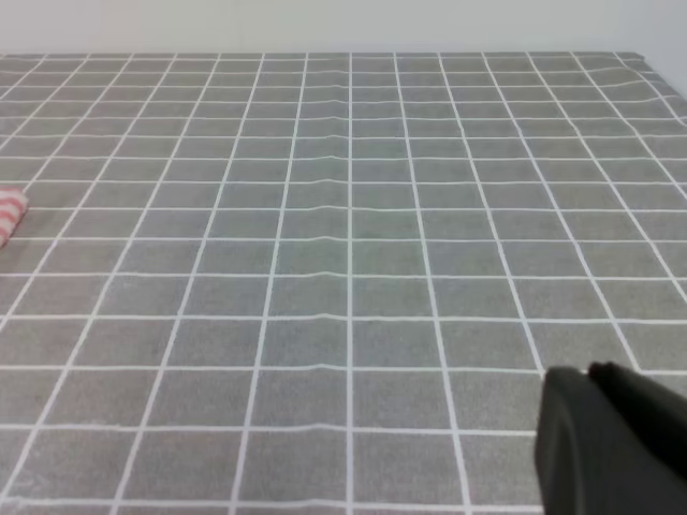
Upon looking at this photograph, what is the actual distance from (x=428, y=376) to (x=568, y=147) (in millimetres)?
313

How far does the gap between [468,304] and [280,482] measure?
162mm

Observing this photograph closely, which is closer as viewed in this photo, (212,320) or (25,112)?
(212,320)

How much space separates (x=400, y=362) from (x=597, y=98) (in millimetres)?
440

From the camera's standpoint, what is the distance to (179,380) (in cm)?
33.7

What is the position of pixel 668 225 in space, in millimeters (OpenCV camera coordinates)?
(233, -35, 456)

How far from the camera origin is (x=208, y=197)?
0.494 m

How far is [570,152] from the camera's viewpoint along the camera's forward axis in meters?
0.552

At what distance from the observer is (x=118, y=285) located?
1.326ft

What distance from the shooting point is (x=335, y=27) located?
75.8 cm

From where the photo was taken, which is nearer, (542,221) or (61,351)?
(61,351)

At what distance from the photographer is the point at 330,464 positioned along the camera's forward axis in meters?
0.293

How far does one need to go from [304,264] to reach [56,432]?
17.8 centimetres

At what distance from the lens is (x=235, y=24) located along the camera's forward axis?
29.85 inches

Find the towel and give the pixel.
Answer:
[9,211]

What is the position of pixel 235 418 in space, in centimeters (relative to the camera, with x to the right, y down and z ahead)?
(-4.6, 6.9, 31.5)

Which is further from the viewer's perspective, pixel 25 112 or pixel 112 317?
pixel 25 112

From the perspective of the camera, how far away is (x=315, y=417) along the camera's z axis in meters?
0.315
